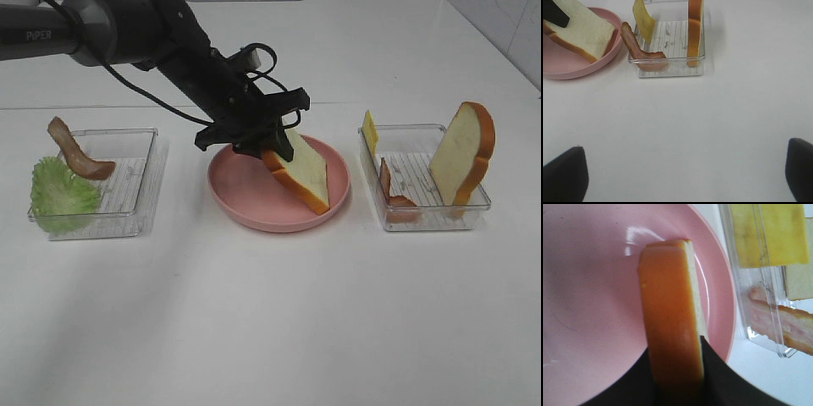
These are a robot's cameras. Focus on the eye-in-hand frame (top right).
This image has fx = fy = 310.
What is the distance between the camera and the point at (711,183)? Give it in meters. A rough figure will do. 0.37 m
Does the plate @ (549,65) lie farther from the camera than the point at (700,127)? yes
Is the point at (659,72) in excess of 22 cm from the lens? yes
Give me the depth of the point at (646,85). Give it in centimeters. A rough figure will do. 49 cm
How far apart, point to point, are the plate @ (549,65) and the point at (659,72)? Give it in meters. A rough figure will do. 0.19 m
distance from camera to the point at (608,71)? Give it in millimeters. 520 mm
